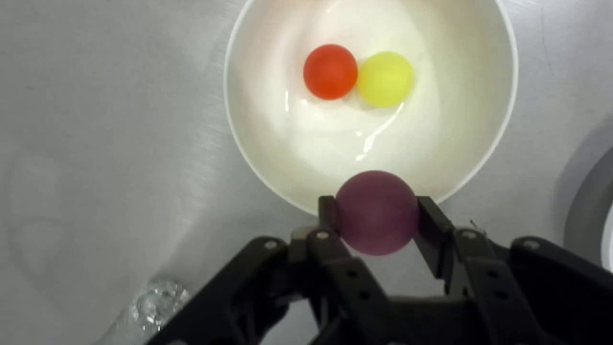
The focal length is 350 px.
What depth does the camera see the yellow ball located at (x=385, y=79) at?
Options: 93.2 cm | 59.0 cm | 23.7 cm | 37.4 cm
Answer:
23.7 cm
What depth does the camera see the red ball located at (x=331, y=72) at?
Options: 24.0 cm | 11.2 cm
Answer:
24.0 cm
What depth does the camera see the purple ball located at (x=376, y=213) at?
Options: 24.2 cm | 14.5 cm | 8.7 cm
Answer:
14.5 cm
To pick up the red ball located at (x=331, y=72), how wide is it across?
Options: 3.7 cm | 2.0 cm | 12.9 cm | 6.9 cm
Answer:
3.7 cm
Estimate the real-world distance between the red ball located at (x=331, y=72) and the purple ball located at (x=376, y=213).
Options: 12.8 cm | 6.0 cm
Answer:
12.8 cm
